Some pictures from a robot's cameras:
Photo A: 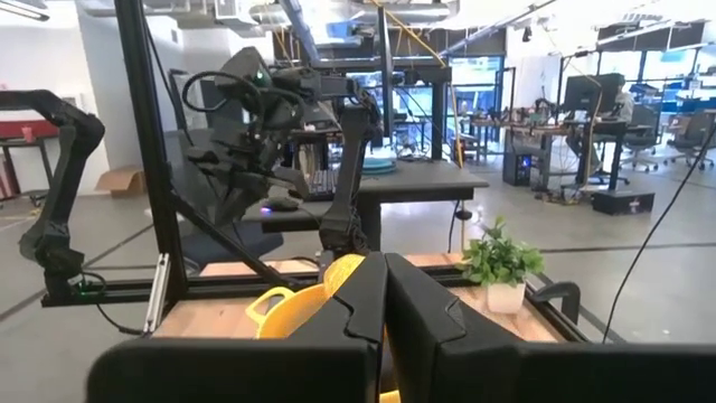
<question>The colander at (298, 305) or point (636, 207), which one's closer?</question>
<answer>The colander at (298, 305)</answer>
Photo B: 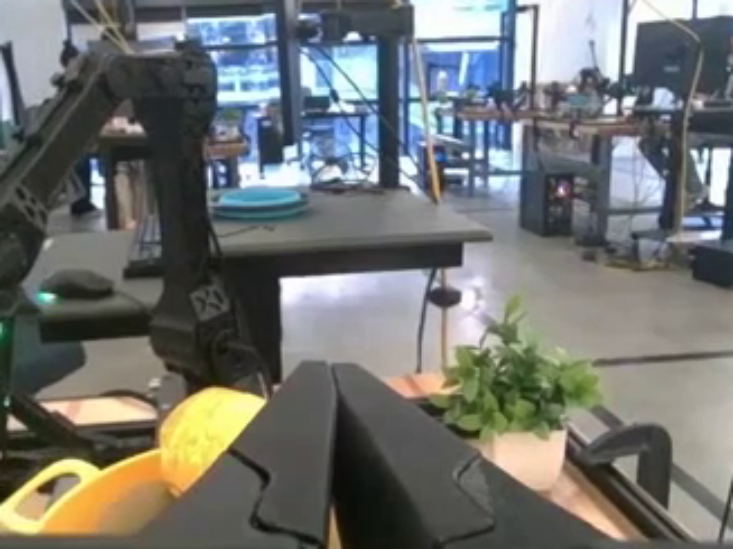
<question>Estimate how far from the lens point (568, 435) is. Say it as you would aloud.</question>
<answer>Seventy-six centimetres</answer>
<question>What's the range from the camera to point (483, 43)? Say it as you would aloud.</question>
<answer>Five hundred fifty-five centimetres</answer>
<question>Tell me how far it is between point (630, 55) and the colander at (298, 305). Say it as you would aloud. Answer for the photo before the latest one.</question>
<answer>Six hundred thirty-three centimetres</answer>
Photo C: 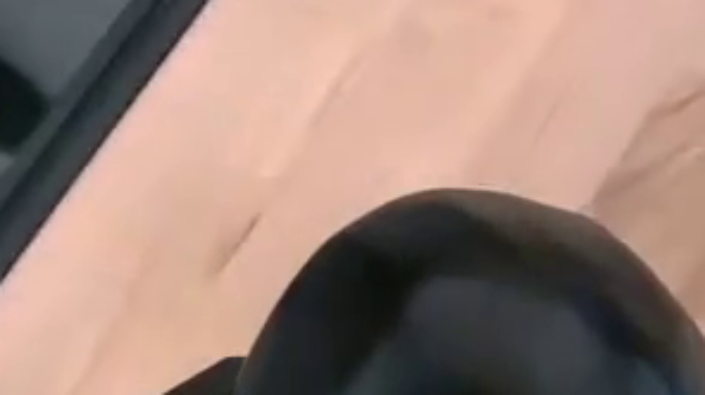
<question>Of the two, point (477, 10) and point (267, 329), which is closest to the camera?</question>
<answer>Point (267, 329)</answer>
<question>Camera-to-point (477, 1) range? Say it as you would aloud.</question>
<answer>Twenty-eight centimetres</answer>
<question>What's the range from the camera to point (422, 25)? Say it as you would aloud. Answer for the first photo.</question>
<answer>Five hundred seven centimetres</answer>
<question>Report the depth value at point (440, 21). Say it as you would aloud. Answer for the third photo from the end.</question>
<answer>Five hundred one centimetres</answer>
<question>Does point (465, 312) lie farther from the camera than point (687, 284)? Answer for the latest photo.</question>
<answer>No</answer>
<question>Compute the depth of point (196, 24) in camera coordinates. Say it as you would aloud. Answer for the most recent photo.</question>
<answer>Twenty-seven centimetres</answer>
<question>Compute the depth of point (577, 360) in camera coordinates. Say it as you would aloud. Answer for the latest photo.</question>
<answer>Seven centimetres</answer>
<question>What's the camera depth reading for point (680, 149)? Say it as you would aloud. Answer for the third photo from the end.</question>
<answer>Four hundred ninety-two centimetres</answer>
